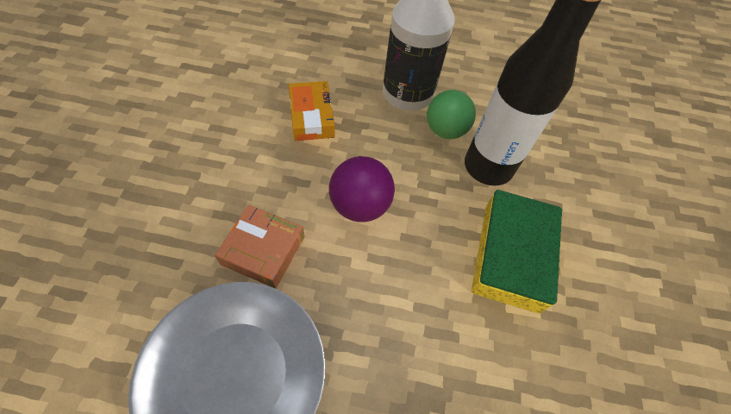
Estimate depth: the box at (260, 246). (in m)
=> approx. 0.383 m
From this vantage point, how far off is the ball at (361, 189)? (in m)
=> approx. 0.379 m
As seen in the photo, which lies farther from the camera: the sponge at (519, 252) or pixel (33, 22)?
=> pixel (33, 22)
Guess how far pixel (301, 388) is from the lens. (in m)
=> approx. 0.334 m
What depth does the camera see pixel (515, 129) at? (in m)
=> approx. 0.387 m
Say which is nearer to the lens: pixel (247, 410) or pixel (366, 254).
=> pixel (247, 410)
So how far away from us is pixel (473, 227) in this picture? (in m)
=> approx. 0.436 m
